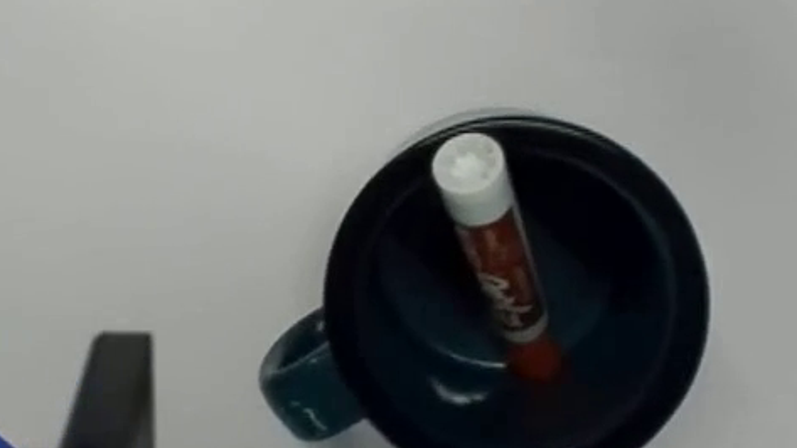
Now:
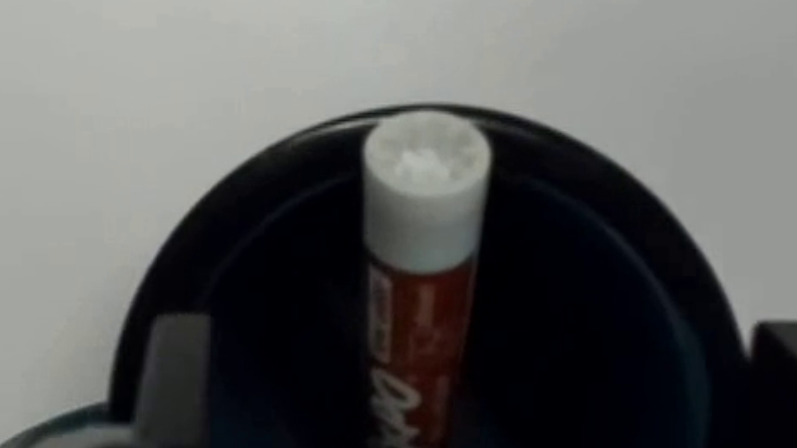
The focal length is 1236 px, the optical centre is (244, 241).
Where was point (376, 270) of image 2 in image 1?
[457, 224]
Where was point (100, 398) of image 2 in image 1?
[326, 299]
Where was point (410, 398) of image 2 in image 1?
[502, 283]
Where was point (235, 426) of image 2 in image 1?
[409, 309]
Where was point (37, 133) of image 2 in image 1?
[243, 142]
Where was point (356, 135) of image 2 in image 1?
[428, 151]
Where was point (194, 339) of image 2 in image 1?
on the gripper
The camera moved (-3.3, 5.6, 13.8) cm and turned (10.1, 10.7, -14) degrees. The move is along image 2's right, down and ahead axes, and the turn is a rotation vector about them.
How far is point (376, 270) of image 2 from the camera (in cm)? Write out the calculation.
In image 1: (457, 224)
Lens distortion: small
Corrected for the turn = (457, 224) rotated by (-10.1, -10.7, 14) degrees = (198, 465)
Disparity in y = 465 − 270 = 195 px
Pixels from centre = 465 − 241 = 224 px
Depth = (focal length × move down − pixels from centre × move ahead) ÷ disparity = (1236 × 5.6 − 224 × 13.8) ÷ 195 = (6921.6 − 3091.2) ÷ 195 = 3830.4 ÷ 195 = 19.6 cm
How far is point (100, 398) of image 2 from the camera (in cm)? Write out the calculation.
In image 1: (326, 299)
Lens distortion: small
Corrected for the turn = (326, 299) rotated by (-10.1, -10.7, 14) degrees = (51, 511)
Disparity in y = 511 − 398 = 113 px
Pixels from centre = 511 − 241 = 270 px
Depth = (focal length × move down − pixels from centre × move ahead) ÷ disparity = (1236 × 5.6 − 270 × 13.8) ÷ 113 = (6921.6 − 3726) ÷ 113 = 3195.6 ÷ 113 = 28.3 cm
